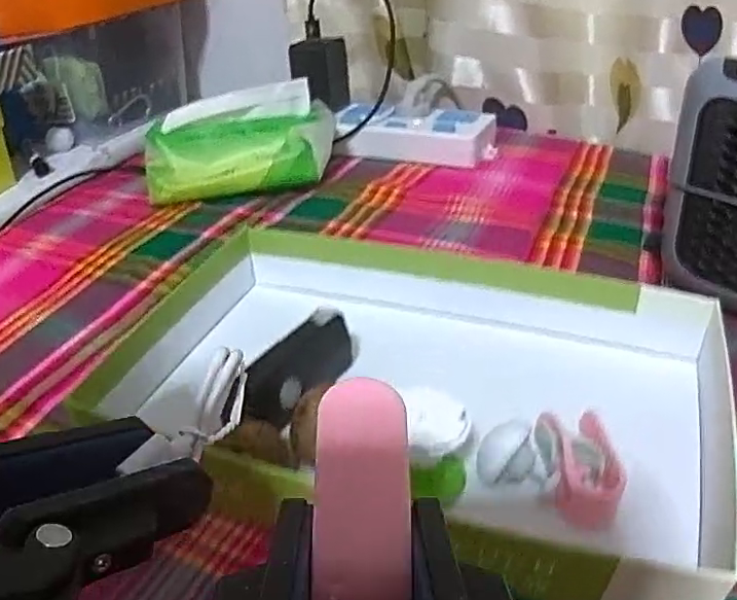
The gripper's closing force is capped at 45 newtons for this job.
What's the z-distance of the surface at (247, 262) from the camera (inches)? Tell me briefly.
I'd estimate 13.3 inches.
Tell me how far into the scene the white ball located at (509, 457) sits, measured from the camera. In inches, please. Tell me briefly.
Approximately 8.2 inches.
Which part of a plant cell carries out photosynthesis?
The chloroplast
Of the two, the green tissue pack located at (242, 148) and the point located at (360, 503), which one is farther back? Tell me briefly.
I'd go with the green tissue pack.
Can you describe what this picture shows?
A gripper is held over a shallow open box of small items on a brightly colored tablecloth, with a soft green and white packet and a power strip behind it.
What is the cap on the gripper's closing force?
45 newtons
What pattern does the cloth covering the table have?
The cloth has a colorful plaid pattern.
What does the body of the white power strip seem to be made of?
It seems to be made of hard plastic.
